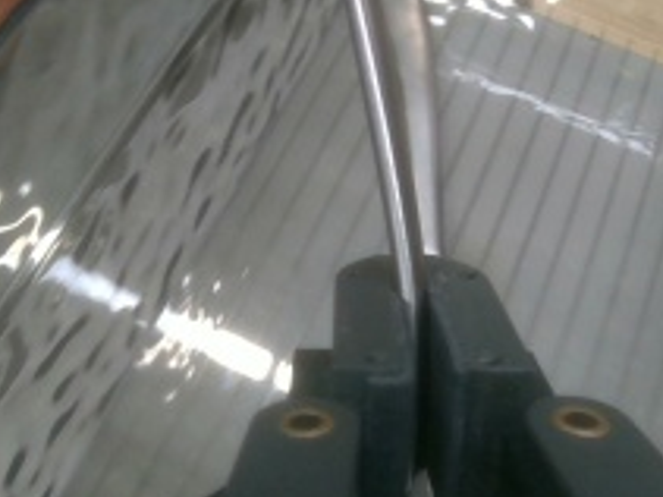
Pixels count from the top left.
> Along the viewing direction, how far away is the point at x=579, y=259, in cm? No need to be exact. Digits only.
21
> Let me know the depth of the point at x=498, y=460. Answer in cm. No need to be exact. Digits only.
8
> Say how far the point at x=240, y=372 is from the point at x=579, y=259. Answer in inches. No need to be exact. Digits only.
4
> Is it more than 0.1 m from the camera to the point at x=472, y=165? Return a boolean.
true
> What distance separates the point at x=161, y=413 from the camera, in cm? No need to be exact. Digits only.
19
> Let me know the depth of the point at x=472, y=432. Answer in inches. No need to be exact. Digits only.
3
